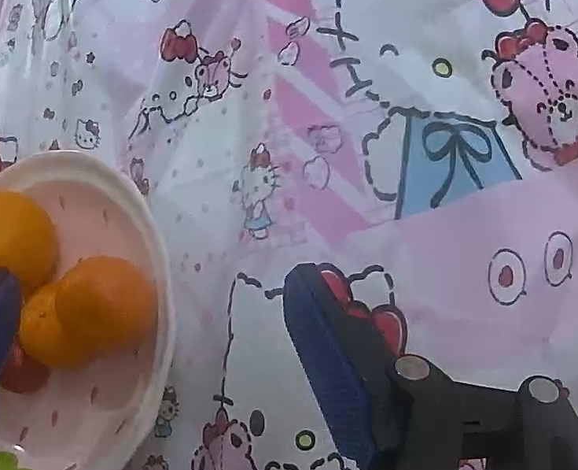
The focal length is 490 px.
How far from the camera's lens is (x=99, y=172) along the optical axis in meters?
0.226

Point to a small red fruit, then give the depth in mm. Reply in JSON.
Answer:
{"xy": [23, 373], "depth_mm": 221}

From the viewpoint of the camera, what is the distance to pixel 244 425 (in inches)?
6.99

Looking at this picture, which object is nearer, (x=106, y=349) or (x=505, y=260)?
(x=505, y=260)

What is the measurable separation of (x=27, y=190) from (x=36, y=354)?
0.327 ft

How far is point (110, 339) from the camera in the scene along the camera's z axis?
0.613 ft

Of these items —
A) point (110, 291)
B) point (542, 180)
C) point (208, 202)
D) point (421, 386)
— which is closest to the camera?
point (421, 386)

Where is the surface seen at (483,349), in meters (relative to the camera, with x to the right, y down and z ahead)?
(0.071, 0.042, 0.162)

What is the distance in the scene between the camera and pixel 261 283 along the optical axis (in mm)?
188

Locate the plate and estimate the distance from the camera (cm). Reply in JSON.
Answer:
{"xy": [83, 460], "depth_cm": 20.1}

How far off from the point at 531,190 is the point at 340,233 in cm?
7.6

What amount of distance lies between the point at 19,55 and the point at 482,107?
30.9cm

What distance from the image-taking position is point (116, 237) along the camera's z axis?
23.4cm

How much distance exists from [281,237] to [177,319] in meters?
0.063

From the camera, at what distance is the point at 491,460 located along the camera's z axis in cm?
8.1

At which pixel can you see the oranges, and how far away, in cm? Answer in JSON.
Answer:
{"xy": [83, 310], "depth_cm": 18.5}

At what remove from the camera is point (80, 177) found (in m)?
0.236

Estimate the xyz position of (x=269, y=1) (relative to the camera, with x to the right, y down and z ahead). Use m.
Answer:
(-0.006, -0.115, 0.225)

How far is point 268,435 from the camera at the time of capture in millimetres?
175

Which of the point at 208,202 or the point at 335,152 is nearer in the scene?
the point at 335,152
